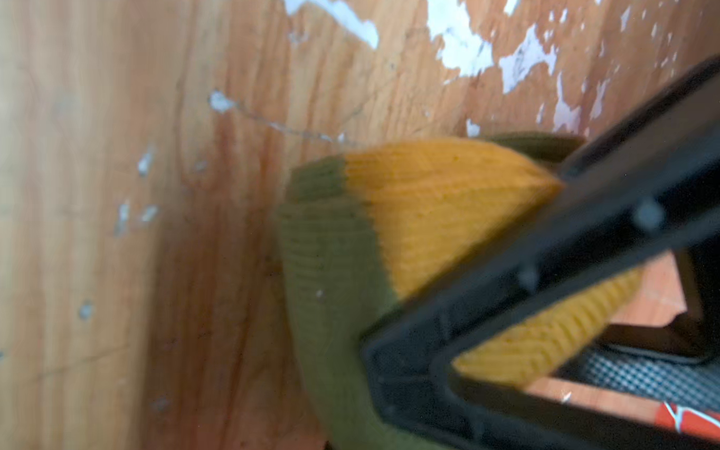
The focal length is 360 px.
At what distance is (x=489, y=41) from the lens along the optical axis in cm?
10.0

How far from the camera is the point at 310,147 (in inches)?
3.17

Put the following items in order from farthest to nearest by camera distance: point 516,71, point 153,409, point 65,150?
point 516,71 → point 153,409 → point 65,150

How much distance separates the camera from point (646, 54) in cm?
15.9

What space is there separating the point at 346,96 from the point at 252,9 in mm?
25

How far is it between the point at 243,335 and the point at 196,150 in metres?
0.04

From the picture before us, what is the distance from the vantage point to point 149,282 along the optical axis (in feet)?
0.24

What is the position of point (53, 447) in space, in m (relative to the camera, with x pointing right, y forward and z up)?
(-0.056, 0.072, -0.038)

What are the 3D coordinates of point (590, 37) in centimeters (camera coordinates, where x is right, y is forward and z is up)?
(9.0, 12.8, 6.9)

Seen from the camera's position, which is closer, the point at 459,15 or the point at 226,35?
the point at 226,35

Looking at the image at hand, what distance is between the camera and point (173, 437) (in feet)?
0.28

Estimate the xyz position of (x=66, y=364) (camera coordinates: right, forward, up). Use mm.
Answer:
(-52, 69, -23)

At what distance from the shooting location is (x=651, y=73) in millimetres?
167

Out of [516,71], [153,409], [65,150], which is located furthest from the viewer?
[516,71]

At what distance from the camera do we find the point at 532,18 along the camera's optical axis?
107 mm

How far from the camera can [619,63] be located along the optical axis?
147 millimetres

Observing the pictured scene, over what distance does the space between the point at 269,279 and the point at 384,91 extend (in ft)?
0.17

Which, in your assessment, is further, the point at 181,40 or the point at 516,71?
the point at 516,71

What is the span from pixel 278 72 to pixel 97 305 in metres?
0.05

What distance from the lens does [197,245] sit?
0.07m
